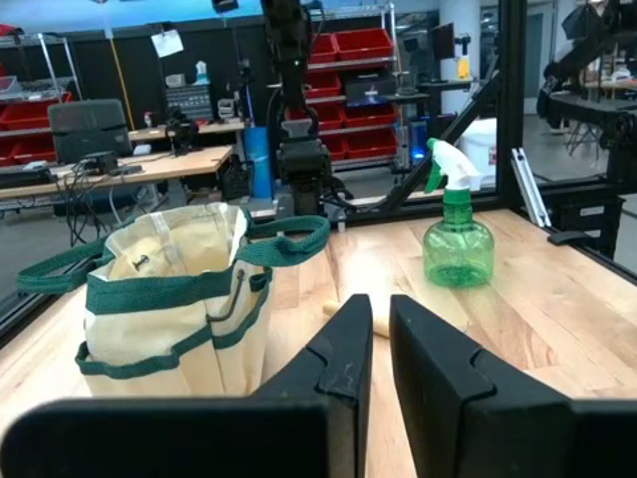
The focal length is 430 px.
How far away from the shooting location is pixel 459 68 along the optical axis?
3752mm

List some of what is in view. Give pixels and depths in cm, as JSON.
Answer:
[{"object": "bag", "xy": [174, 292], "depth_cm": 26.1}]

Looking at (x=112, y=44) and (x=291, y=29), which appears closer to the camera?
(x=291, y=29)

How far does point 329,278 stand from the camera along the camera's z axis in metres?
0.576

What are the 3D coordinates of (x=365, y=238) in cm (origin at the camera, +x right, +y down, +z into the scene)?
(7.7, -0.1, 69.7)

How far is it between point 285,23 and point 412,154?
3866 mm

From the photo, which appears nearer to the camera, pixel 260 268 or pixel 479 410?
pixel 479 410

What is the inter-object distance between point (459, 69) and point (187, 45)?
266.4 cm

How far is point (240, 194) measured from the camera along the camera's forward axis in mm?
2325

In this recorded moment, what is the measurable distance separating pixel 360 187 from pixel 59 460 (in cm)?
401.5

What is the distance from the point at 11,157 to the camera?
4.331 meters

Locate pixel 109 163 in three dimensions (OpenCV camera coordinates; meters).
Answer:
(-1.003, -0.361, 2.124)

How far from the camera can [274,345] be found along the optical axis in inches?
17.34

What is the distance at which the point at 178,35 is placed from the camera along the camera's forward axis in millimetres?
4316

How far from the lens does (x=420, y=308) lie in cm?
9.3

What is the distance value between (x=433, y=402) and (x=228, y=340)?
0.790ft

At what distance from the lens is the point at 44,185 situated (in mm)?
1975

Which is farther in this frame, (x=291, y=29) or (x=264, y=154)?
(x=264, y=154)
